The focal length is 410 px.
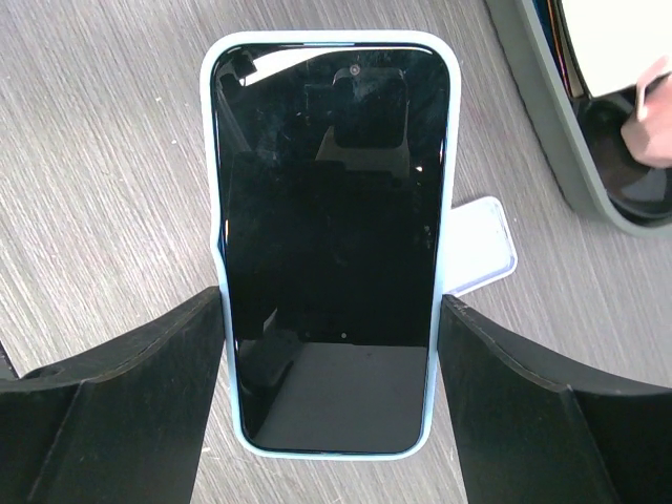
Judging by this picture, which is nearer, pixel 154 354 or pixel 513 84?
pixel 154 354

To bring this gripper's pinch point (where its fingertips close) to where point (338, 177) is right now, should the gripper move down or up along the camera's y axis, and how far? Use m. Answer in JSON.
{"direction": "up", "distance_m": 0.041}

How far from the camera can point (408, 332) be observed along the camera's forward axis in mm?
144

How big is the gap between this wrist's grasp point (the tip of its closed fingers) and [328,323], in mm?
10

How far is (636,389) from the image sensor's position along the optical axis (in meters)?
0.063

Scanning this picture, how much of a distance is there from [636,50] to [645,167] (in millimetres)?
111

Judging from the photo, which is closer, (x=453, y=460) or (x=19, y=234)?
(x=19, y=234)

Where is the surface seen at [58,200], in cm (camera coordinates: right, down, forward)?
(-21.0, -3.9, 30.6)

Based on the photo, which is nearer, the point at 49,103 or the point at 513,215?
the point at 49,103

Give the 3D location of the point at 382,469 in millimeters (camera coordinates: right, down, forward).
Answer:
(41, 198, 371)

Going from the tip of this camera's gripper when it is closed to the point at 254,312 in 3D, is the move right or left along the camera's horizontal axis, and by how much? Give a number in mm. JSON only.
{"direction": "left", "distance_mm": 25}

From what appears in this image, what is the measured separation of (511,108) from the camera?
38.5cm

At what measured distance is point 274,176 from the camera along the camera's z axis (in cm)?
12.6

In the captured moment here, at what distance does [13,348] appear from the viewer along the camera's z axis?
30.3cm

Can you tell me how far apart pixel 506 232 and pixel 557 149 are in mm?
86

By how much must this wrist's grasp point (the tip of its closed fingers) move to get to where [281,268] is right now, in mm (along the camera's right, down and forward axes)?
(-16, -12, -14)

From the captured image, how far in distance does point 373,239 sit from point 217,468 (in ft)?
0.975

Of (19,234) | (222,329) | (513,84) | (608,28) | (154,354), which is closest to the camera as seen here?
(154,354)

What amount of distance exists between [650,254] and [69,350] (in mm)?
550

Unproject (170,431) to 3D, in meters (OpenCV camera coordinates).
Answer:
(-0.040, 0.043, 0.097)

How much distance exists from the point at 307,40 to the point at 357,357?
103 mm

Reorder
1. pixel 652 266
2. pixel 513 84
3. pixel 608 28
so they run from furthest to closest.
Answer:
pixel 652 266 → pixel 513 84 → pixel 608 28

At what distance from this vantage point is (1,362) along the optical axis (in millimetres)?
302

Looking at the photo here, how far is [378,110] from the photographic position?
4.72 inches

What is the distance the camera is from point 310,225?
132 mm

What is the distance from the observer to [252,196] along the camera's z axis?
0.128 meters
